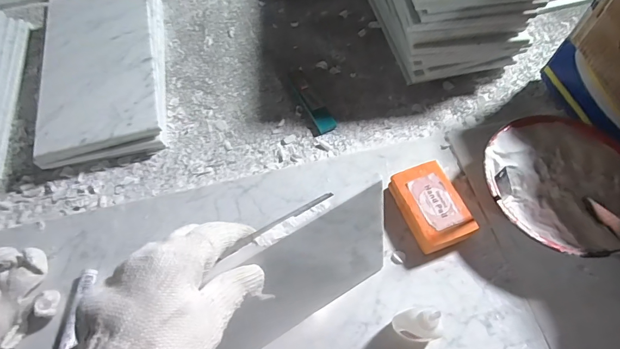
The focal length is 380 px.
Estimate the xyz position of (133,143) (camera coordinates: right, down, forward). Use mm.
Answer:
(-225, -40, 484)

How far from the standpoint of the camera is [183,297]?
215mm

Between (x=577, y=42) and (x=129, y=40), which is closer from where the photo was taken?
(x=577, y=42)

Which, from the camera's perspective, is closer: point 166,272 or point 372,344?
point 166,272

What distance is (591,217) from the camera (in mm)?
390

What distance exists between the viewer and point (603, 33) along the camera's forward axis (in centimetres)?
43.3

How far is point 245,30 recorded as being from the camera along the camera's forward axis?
628 mm

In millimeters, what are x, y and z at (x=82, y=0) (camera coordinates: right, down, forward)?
(-356, -273, 597)

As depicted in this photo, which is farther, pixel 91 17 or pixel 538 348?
pixel 91 17

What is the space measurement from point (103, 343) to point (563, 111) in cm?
57.4

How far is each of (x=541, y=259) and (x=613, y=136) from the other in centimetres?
16.5

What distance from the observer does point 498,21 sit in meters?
0.468

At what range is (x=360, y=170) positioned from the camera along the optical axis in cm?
47.5

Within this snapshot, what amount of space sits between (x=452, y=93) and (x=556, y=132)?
0.152m

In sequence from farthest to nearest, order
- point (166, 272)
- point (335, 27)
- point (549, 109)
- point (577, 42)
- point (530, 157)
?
point (335, 27) → point (549, 109) → point (577, 42) → point (530, 157) → point (166, 272)

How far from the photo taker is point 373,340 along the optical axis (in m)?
0.377

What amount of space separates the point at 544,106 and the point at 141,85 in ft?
1.804

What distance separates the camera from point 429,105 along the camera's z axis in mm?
540

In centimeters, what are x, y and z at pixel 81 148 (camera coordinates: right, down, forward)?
(-28.1, -3.2, 46.7)

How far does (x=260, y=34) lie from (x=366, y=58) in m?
0.179

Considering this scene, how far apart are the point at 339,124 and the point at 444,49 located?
0.549 feet

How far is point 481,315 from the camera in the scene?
0.384 metres

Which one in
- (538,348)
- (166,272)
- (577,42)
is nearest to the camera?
(166,272)
